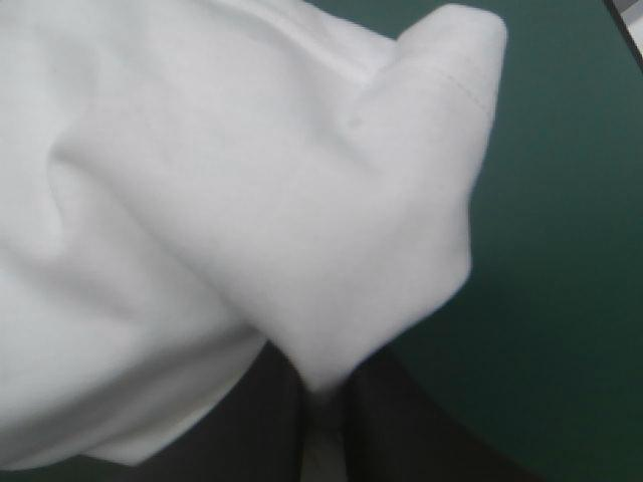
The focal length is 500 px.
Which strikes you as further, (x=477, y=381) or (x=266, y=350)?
(x=477, y=381)

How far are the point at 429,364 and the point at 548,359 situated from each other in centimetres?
4.0

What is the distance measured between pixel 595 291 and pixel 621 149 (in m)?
0.048

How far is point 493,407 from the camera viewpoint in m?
0.176

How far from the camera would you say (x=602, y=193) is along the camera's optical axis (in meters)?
0.167

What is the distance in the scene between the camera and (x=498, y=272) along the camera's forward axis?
0.563 ft

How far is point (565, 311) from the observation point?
17.1cm

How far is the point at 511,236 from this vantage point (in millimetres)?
170

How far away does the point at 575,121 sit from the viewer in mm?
167

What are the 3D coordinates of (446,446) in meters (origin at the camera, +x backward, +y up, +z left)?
(-0.068, -0.031, -0.017)

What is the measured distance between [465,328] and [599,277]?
48 millimetres

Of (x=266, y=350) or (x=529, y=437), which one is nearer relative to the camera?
(x=266, y=350)

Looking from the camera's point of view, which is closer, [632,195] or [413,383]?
[413,383]

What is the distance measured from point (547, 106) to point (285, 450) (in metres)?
0.146

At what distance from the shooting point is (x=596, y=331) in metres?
0.171

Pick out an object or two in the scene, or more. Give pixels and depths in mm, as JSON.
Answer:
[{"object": "T-shirt", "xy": [252, 201], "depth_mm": 97}]

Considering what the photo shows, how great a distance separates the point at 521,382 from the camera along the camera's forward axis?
174mm

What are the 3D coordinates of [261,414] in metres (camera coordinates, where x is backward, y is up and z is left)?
(-0.076, -0.030, 0.009)
